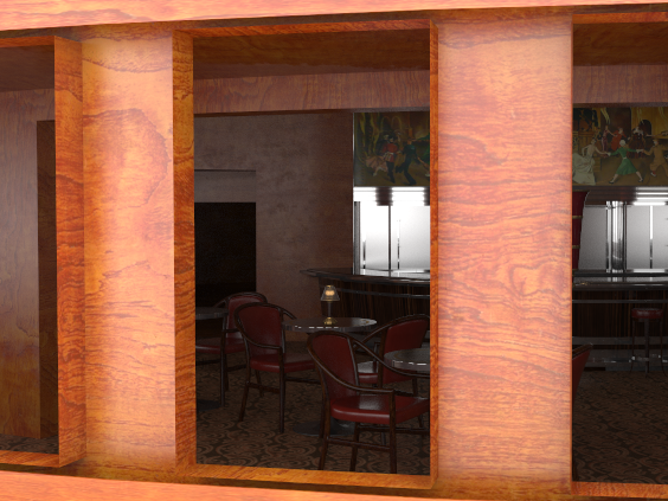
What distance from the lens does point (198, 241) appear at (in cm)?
2774

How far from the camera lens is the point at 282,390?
7013 millimetres

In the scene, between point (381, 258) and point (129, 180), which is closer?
point (129, 180)

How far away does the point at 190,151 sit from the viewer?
353 cm

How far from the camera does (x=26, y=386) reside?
6.98m

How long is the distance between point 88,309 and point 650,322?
9621 mm

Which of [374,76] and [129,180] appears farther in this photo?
[374,76]

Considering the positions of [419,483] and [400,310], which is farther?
[400,310]

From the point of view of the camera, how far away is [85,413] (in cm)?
372

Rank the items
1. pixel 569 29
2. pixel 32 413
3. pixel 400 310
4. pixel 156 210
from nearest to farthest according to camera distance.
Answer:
pixel 569 29, pixel 156 210, pixel 32 413, pixel 400 310

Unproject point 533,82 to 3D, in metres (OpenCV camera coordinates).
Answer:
(0.63, -0.53, 3.26)

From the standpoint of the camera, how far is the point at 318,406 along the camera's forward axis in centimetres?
791

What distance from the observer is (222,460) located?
20.5 feet

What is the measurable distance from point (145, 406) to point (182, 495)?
400mm

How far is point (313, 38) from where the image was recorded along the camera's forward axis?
4.76 m

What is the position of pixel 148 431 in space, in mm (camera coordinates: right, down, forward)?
(-633, 621, 3652)

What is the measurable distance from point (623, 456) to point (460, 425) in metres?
3.20

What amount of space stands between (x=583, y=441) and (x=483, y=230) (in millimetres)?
3710

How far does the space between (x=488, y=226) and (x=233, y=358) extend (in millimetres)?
10384

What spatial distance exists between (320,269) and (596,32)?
10.4 metres

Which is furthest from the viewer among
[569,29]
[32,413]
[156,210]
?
[32,413]

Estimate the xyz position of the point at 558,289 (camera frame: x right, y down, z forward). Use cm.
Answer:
(71, 12, 327)

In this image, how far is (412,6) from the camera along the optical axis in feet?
10.2
